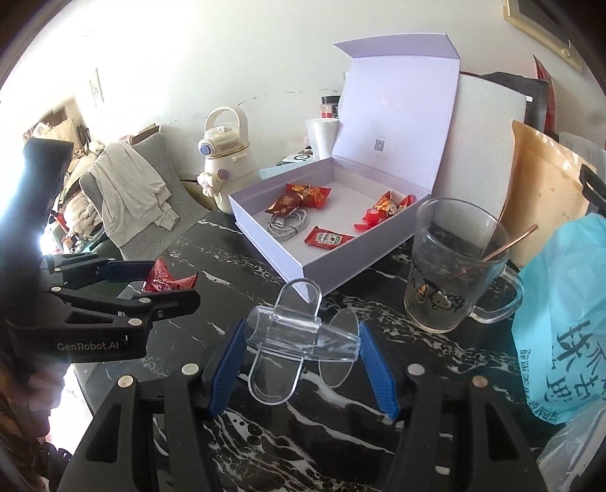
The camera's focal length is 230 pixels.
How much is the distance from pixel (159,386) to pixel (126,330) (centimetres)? Around 3.9 cm.
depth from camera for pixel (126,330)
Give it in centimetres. Around 8.4 cm.
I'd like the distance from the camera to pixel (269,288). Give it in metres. Around 0.276 m.
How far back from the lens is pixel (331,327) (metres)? Around 0.123 m.
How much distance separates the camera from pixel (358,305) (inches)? Around 9.5 in.
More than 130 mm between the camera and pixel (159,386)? No.
